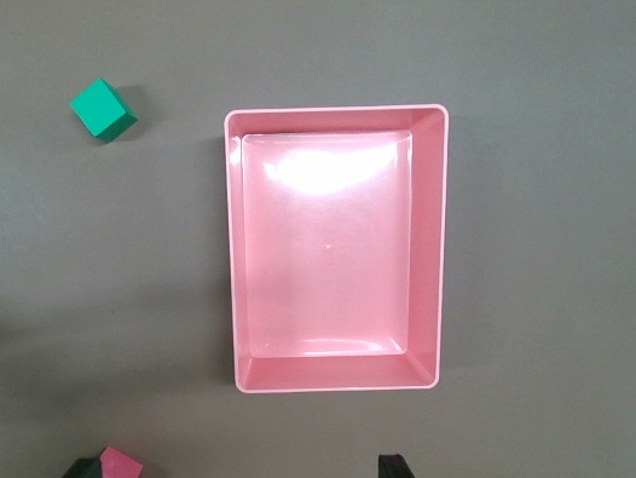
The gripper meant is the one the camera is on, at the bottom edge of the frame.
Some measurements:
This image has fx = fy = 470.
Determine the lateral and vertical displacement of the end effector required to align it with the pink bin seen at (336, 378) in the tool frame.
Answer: right 9.5cm and down 9.5cm
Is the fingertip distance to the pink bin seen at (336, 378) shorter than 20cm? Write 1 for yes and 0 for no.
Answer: 0
